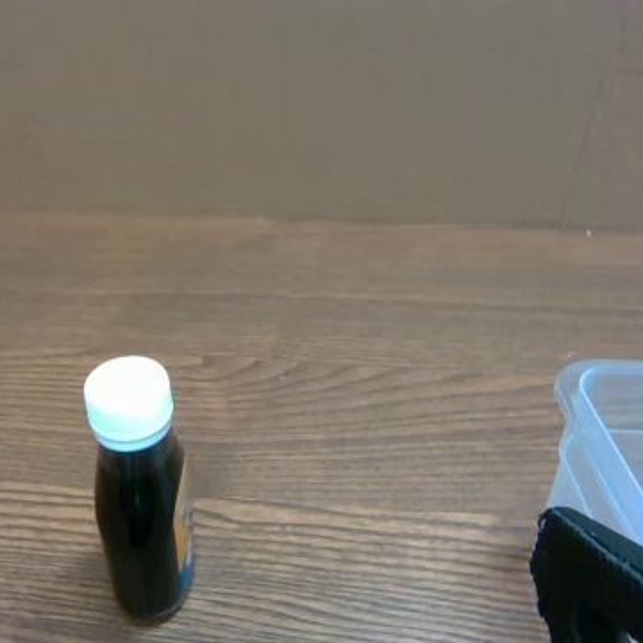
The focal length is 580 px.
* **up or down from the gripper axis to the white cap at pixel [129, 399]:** down
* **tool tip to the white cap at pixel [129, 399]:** 4.3 in
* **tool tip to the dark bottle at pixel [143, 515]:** 4.9 in
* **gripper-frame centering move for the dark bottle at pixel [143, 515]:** 1.6 in to the left, 3.2 in down
